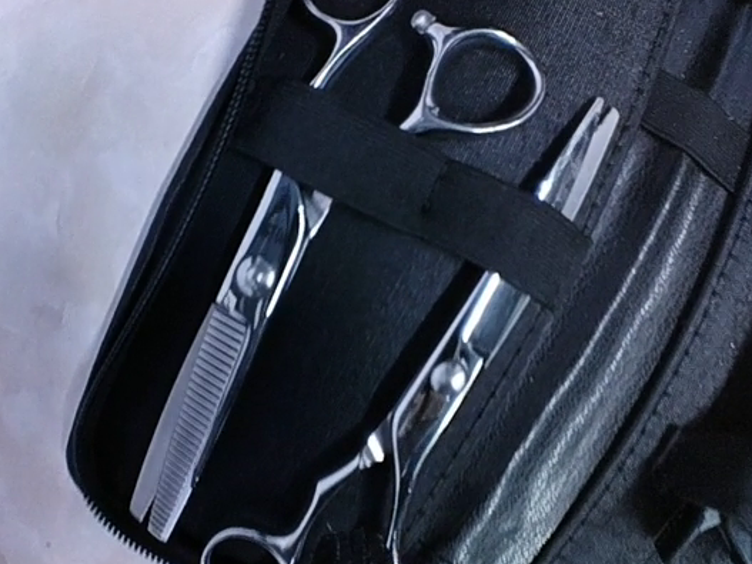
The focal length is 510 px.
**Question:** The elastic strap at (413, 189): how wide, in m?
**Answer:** 0.018 m

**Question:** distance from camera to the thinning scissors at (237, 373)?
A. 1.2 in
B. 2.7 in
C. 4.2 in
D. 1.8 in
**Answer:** C

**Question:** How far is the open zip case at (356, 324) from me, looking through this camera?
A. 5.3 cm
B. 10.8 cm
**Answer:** B

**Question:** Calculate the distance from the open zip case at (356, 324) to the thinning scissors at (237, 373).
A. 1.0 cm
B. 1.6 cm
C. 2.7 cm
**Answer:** C

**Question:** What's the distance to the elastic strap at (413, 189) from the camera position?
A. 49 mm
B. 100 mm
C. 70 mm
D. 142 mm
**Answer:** B

